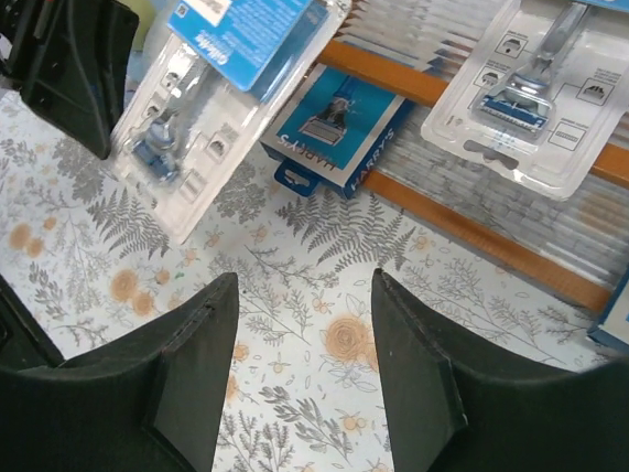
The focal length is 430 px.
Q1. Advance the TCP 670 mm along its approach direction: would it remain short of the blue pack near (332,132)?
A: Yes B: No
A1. B

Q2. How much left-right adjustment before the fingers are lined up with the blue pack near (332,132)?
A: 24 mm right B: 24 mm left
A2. A

